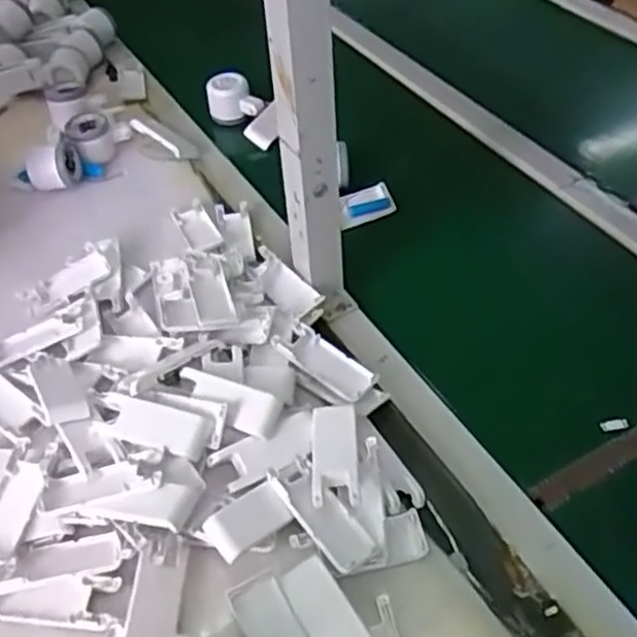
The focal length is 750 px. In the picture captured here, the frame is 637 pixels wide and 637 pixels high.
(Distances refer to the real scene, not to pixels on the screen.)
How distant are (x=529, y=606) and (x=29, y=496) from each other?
404 millimetres

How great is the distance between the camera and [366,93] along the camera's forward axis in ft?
3.274

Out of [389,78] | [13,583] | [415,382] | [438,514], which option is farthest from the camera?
[389,78]

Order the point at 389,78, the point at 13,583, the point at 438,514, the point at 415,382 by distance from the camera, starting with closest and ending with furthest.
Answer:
the point at 13,583 → the point at 438,514 → the point at 415,382 → the point at 389,78

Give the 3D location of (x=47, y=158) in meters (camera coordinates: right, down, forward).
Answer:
(-0.341, -0.202, 0.920)

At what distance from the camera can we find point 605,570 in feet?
2.055

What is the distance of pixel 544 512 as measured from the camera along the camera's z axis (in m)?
0.632

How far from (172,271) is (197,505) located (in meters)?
0.294

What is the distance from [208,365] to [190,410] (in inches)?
2.60

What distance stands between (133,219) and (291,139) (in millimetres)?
308

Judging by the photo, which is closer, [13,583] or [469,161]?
[13,583]

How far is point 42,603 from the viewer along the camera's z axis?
0.577 metres

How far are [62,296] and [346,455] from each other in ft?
1.207

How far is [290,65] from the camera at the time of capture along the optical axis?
0.611m

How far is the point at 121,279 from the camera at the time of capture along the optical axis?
0.805 meters

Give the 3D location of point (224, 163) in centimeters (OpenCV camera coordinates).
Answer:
(-12.3, -20.1, 95.4)

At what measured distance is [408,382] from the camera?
720 mm

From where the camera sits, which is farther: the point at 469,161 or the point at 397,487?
the point at 469,161

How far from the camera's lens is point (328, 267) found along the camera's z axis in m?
0.764

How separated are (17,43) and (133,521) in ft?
2.800

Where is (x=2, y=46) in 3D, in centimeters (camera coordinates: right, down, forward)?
(-48.1, -41.3, 110.2)

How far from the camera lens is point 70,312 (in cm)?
75.8
